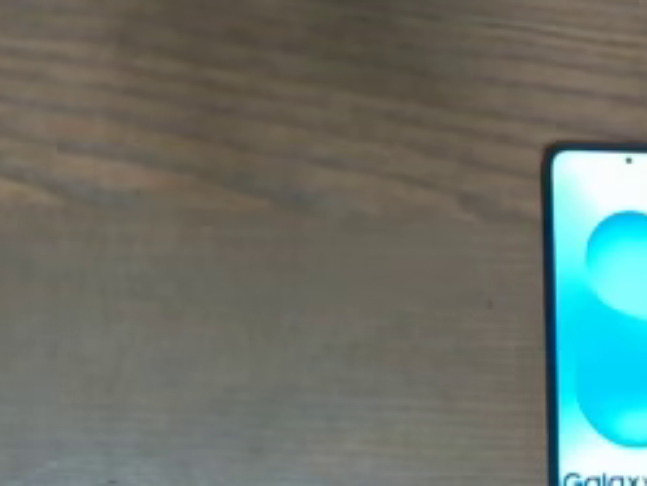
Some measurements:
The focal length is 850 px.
In this picture, how far from the camera is the spot at pixel (157,406)?
Answer: 0.337 m
does the spot at pixel (177,430) sit further than 0.77 m away from the lens
Answer: No
What's the z-distance of the spot at pixel (637,448) from the camera?
Answer: 0.355 m
Tell me the distance between the camera and the spot at pixel (281,367).
Answer: 0.347 m
What depth does the camera see the spot at pixel (318,74) at?
Answer: 0.368 m
Checking: how far is the spot at pixel (229,313) from my camera right now?
Answer: 0.347 m
Looking at this photo, what's the depth of the spot at pixel (258,37)?
Answer: 0.367 m
